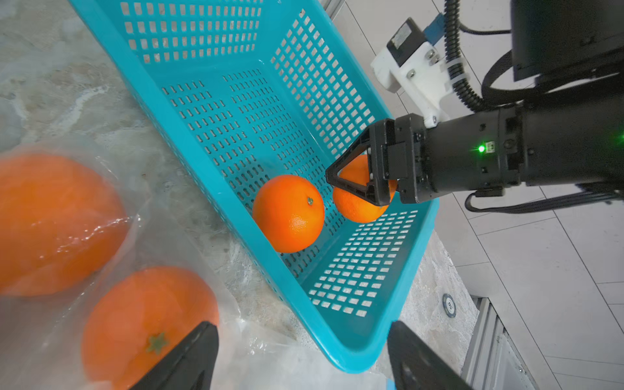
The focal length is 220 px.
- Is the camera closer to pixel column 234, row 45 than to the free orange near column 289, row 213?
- no
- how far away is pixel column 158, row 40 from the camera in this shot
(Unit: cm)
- ~21.4 cm
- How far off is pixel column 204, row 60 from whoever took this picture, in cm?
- ~27.0 cm
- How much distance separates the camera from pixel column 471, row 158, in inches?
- ~6.1 in
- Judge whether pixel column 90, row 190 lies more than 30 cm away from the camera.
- no
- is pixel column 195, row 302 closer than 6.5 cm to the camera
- no
